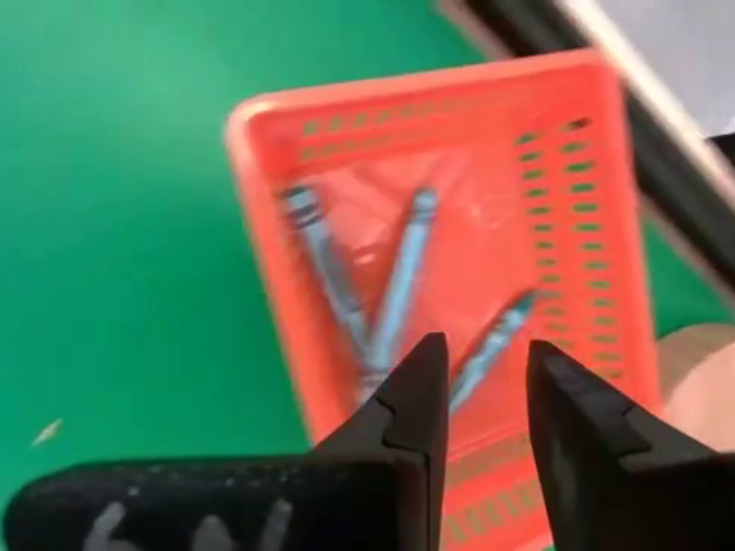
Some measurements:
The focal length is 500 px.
* **the orange tray at (438, 153) L/R of the jaws:** left
* **fingers to the orange tray at (438, 153) forward along the approach axis:** 10.1 cm
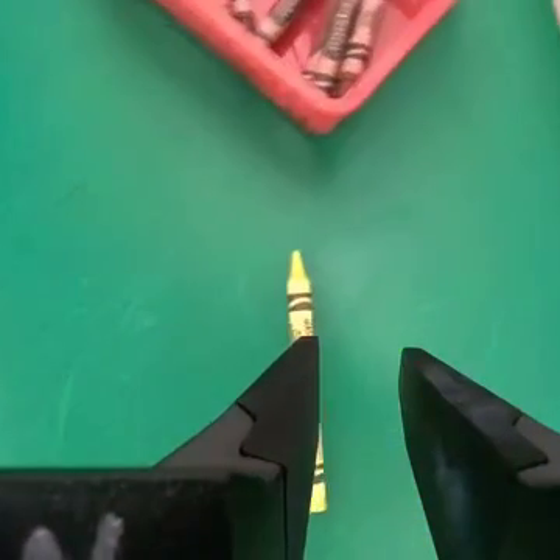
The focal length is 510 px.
* **the red tray at (307, 44) L/R of the jaws:** left
* **fingers to the red tray at (307, 44) forward along the approach axis:** 11.8 cm
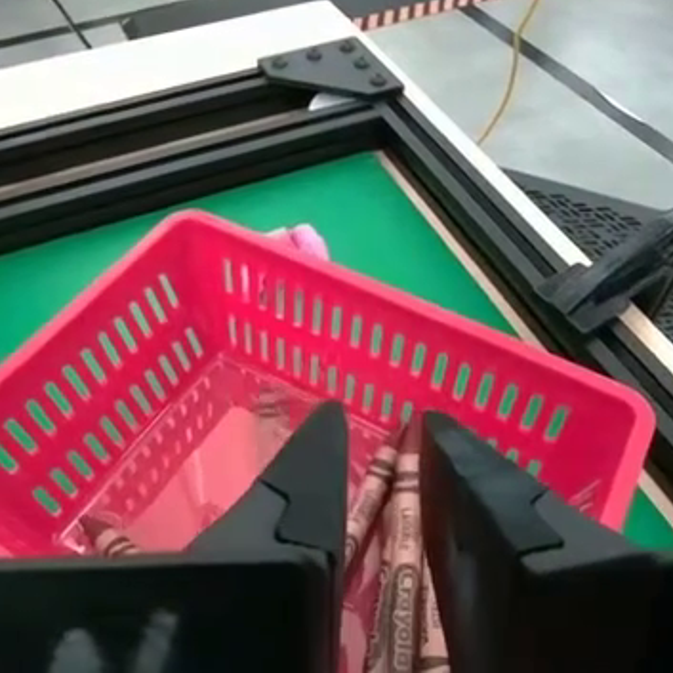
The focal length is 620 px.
* **the red basket at (285, 395) L/R of the jaws:** left
* **fingers to the red basket at (285, 395) forward along the approach axis:** 10.2 cm
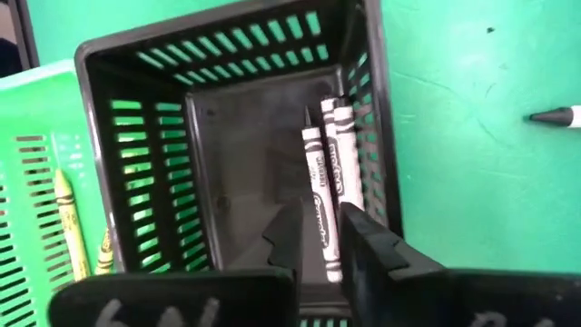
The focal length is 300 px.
* **the black basket at (136, 118) L/R of the jaws:** left
* **fingers to the black basket at (136, 118) forward along the approach axis:** 3.2 cm
